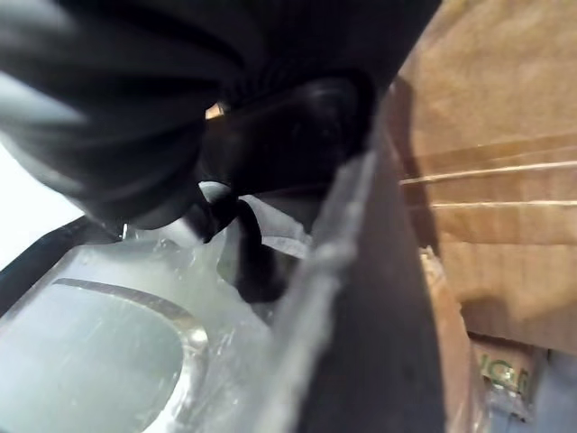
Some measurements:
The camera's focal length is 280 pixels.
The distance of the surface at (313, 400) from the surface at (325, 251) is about 0.036 m.
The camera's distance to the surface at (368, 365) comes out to 0.081 m.
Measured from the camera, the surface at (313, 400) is 0.065 m away.
